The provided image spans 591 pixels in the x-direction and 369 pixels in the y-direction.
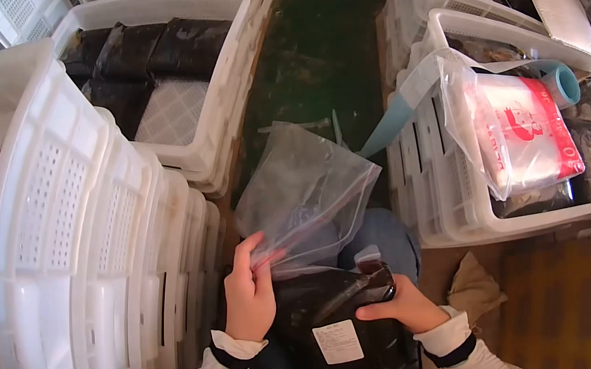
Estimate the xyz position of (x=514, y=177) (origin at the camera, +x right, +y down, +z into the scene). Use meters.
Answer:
(0.293, -0.006, 0.305)

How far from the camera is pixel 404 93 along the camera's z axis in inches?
17.94

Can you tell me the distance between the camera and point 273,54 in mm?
1009

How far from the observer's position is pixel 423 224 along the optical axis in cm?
49.7

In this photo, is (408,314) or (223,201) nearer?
(408,314)

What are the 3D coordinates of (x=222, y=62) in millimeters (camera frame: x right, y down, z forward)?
(-138, -214, 472)

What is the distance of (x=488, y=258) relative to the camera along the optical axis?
0.651m

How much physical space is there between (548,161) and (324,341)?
425 mm

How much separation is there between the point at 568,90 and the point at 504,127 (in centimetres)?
24.6

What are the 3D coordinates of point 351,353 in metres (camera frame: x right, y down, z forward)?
(0.062, 0.216, 0.316)

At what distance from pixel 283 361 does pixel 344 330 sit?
122 mm

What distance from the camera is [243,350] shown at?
28.8 cm

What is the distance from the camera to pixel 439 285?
0.641 m

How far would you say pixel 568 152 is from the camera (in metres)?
0.324

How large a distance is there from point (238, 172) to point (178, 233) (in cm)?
48.1

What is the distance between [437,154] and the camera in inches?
17.12

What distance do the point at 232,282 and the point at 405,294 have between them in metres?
0.210

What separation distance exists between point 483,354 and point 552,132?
38.2 centimetres

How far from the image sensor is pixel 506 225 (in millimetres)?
291

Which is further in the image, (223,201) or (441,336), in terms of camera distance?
(223,201)
